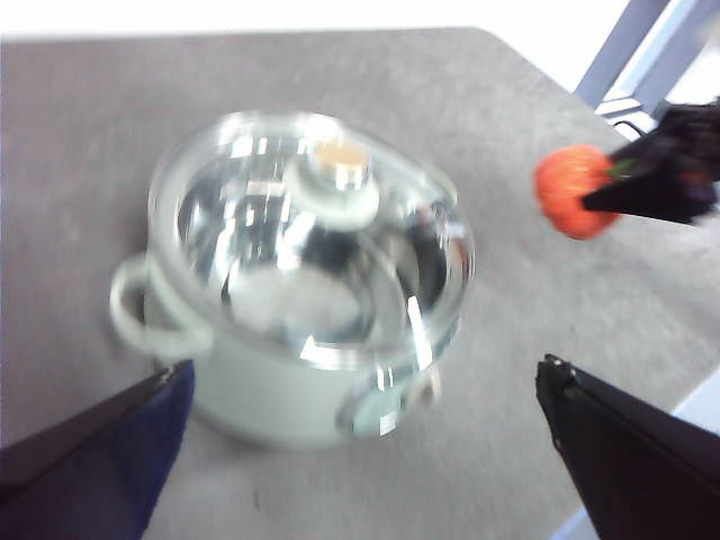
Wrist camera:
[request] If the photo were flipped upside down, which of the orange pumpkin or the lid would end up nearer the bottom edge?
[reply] the orange pumpkin
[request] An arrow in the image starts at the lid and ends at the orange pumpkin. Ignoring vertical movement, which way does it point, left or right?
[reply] right
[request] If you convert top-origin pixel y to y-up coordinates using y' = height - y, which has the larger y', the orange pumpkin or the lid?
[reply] the orange pumpkin
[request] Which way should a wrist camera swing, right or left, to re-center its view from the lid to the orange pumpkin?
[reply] right
